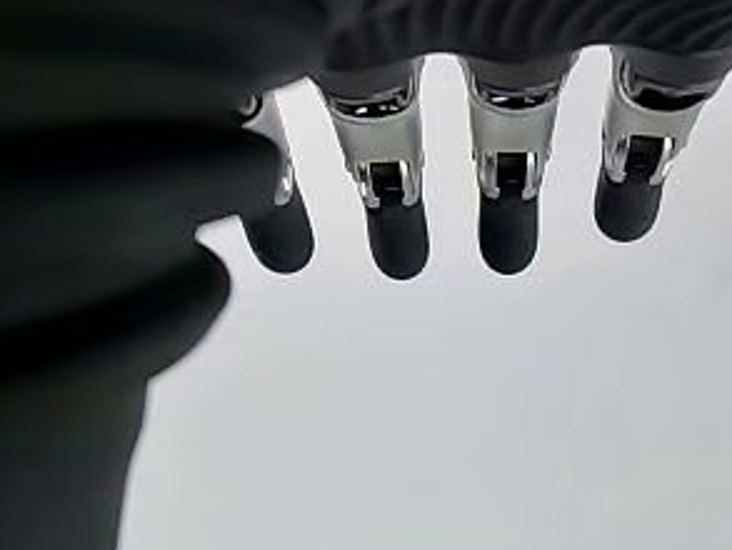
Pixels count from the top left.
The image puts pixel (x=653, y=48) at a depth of 3.5 inches.
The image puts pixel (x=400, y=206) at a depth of 6.5 inches.
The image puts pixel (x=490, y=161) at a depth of 5.7 inches.
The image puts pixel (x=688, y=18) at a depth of 3.2 inches.
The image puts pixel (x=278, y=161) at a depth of 2.8 inches.
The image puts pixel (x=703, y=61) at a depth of 3.6 inches.
